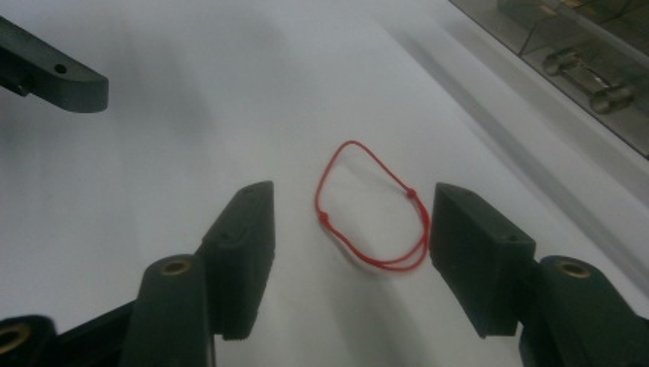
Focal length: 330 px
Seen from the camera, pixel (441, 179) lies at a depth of 16.9 cm.
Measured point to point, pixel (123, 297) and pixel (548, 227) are 19.0 cm apart.
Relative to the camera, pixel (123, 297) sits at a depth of 13.5 cm.
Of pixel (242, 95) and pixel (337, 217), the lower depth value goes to pixel (337, 217).
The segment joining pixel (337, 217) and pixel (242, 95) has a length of 9.9 cm.
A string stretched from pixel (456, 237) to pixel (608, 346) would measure 3.7 cm.
